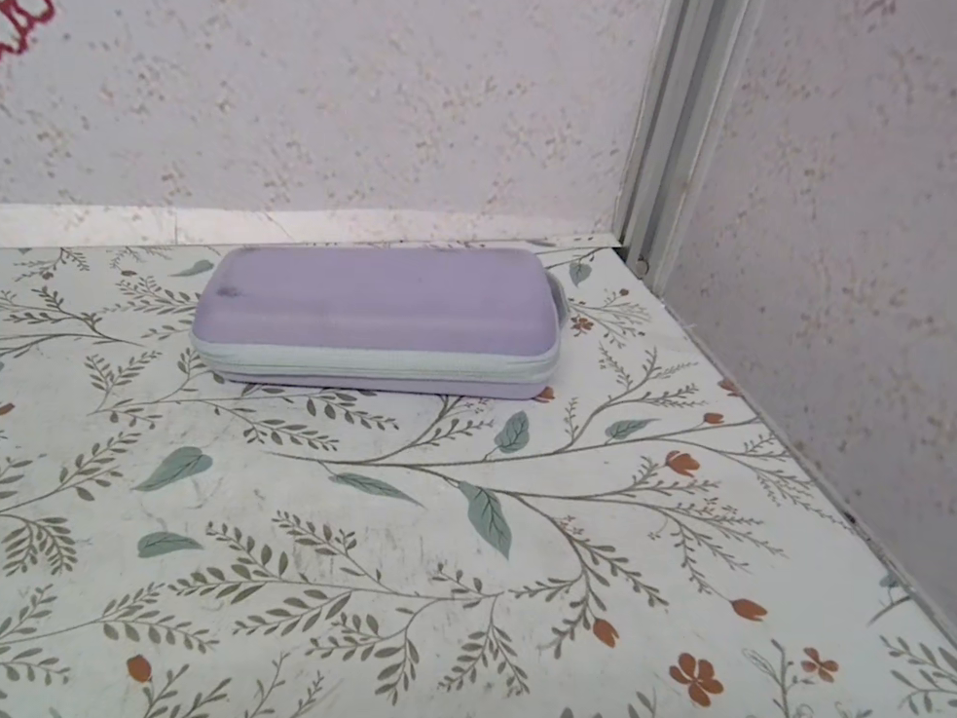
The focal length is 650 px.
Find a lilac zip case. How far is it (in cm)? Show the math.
Pixel: (374, 323)
Endpoints: (197, 305), (563, 327)
Span in pixels = √((563 − 197)² + (327 − 305)²) = 367 px
Physical span ≈ 17.8 cm
Depth = focal length × physical span / span in pixels = 650 × 17.8 / 367 = 31.5 cm
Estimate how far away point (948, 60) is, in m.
0.30
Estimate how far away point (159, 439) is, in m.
0.29
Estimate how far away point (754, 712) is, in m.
0.22
